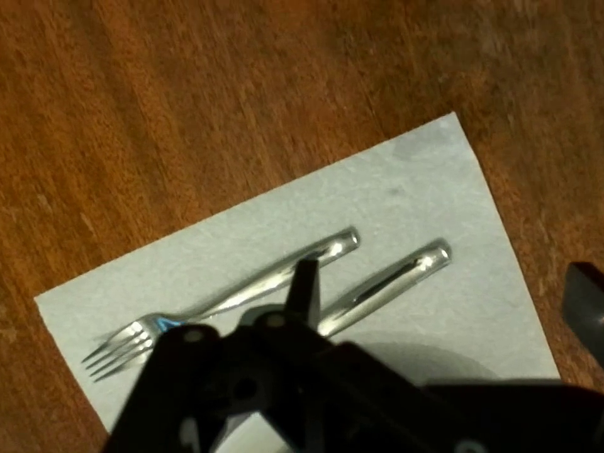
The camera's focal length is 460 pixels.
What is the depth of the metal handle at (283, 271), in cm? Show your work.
Actual span ≈ 11.6 cm
Endpoints: (188, 319), (358, 234)
Span in the image = √((358 - 188)² + (319 - 234)²) = 190 px
Depth = focal length × actual span / span in the image = 460 × 11.6 / 190 = 28.1 cm
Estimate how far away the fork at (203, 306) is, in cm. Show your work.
Actual span ≈ 19.2 cm
Endpoints: (87, 369), (352, 227)
Span in the image = √((352 - 87)² + (369 - 227)²) = 301 px
Depth = focal length × actual span / span in the image = 460 × 19.2 / 301 = 29.3 cm
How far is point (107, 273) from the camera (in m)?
0.282
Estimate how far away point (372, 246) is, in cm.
27.1
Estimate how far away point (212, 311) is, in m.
0.279
